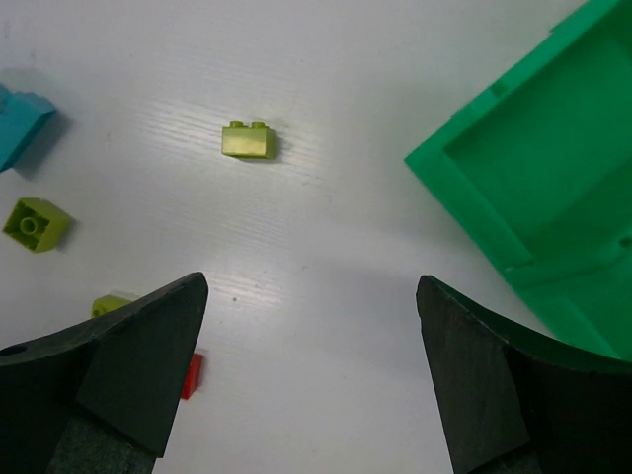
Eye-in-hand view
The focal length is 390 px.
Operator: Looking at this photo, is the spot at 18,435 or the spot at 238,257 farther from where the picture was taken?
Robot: the spot at 238,257
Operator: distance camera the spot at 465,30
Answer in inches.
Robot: 11.0 inches
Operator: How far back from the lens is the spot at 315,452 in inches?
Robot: 12.8 inches
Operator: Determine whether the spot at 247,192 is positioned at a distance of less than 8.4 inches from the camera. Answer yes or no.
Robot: no
